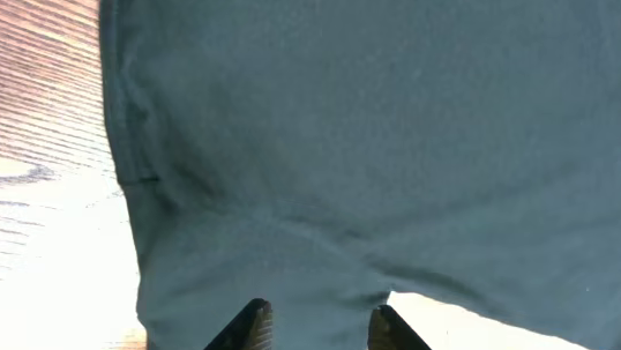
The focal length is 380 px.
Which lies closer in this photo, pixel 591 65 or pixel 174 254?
pixel 174 254

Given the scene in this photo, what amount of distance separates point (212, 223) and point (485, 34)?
0.201m

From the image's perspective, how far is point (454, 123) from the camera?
0.245 meters

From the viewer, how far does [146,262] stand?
0.731 ft

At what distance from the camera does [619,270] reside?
36.5cm

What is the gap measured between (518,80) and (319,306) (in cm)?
20.9

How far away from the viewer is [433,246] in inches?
11.05

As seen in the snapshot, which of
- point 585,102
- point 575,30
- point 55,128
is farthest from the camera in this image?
point 585,102

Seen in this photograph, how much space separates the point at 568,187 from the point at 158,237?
311mm

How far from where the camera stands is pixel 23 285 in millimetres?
208

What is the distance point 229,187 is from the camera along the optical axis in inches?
8.65

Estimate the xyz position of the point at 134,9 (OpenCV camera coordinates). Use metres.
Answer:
(-0.081, -0.076, 0.176)

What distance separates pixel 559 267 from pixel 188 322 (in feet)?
1.062

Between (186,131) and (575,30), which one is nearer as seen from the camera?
(186,131)

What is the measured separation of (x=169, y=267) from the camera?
0.228 m

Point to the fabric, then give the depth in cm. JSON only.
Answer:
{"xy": [416, 114], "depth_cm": 23.5}

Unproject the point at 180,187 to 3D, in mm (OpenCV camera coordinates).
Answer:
(-72, 7, 212)

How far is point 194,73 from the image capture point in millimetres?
192
